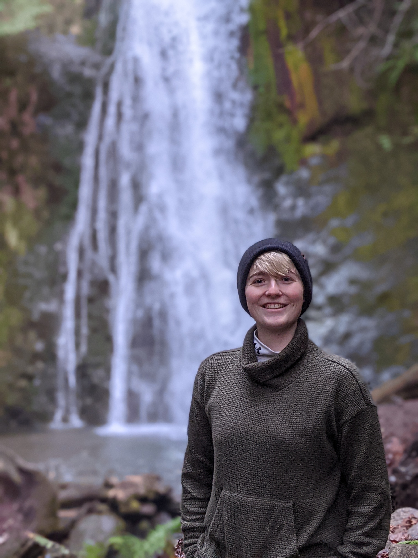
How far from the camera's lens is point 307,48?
5930mm

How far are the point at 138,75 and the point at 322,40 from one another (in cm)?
216

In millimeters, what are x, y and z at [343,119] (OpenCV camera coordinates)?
(1499, -1785, 5895)

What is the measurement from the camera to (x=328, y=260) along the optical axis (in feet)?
18.7

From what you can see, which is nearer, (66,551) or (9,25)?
(66,551)

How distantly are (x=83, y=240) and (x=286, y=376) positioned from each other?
513 centimetres

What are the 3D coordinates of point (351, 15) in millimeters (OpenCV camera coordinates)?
(1592, -2950, 5898)

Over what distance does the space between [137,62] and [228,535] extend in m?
5.98

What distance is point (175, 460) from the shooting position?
5.05 meters

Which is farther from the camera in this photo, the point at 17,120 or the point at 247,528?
the point at 17,120

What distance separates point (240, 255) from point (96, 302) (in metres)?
1.74

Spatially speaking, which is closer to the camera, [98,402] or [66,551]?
[66,551]

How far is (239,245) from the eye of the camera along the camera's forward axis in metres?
6.09

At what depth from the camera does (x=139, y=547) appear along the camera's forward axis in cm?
400

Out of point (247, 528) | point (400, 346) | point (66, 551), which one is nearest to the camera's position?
point (247, 528)

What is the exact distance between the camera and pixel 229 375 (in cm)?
142

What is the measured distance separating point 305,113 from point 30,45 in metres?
3.27

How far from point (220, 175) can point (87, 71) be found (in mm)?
1977

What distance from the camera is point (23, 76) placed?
6102 millimetres

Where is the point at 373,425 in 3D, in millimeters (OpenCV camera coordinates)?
(396, 352, 1271)

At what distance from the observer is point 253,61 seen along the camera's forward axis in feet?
19.5

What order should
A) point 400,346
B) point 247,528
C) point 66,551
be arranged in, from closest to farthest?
point 247,528
point 66,551
point 400,346

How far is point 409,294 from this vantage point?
5.51m
